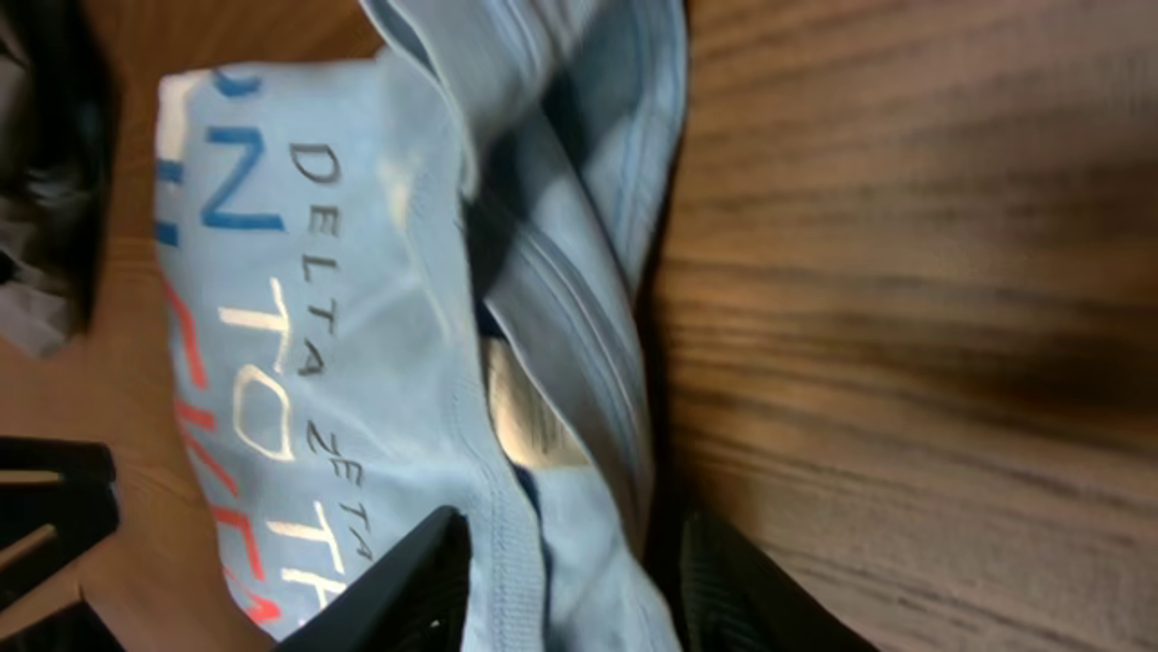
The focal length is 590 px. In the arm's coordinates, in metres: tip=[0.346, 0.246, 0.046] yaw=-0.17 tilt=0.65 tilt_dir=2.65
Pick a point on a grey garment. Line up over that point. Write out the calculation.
Grey garment: at (411, 187)
Where the gripper would land: (713, 426)
Offset right in the picture ≈ -0.068 m
Offset up in the picture ≈ 0.054 m
Picture right, in the arm's axes = (cos(yaw), sin(yaw)) = (cos(-0.17), sin(-0.17)) = (0.986, -0.169)
Picture up, in the arm's axes = (-sin(yaw), cos(yaw)) = (0.169, 0.986)
Move = offset right × picture right + offset up × picture up = -0.068 × (0.986, -0.169) + 0.054 × (0.169, 0.986) = (-0.058, 0.065) m
Goal = tip + move = (0.346, 0.246) + (-0.058, 0.065) = (0.288, 0.311) m
Distance to move = √((-0.058)² + 0.065²) = 0.087 m
Lined up to begin with (within 0.02 m)? 0.087 ≥ 0.02, so no
